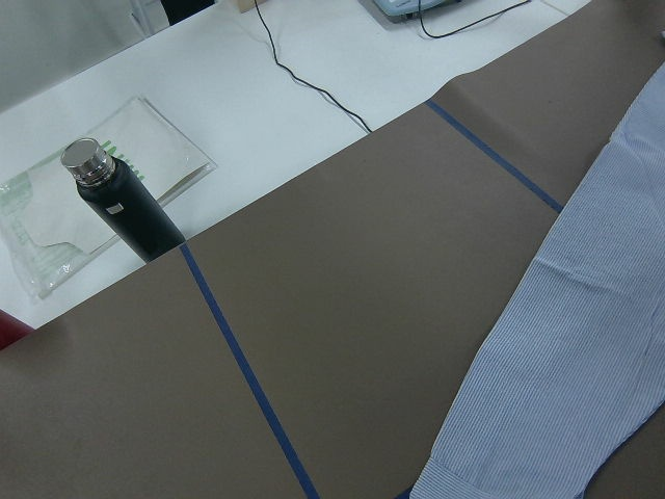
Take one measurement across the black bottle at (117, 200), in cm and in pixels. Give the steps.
Real size ≈ 6.8 cm
Edge pixels: (99, 215), (141, 181)
Apparent size = √((141 - 99)² + (215 - 181)²) = 54 px
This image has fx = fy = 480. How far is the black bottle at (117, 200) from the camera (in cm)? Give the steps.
Distance = focal length · real size / apparent size = 480 · 6.8 / 54 = 60.4 cm
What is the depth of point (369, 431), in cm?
47.4
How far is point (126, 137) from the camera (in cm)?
92.4
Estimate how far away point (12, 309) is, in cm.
75.4
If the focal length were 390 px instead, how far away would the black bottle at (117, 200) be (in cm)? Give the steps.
Distance = focal length · real size / apparent size = 390 · 6.8 / 54 = 49.1 cm
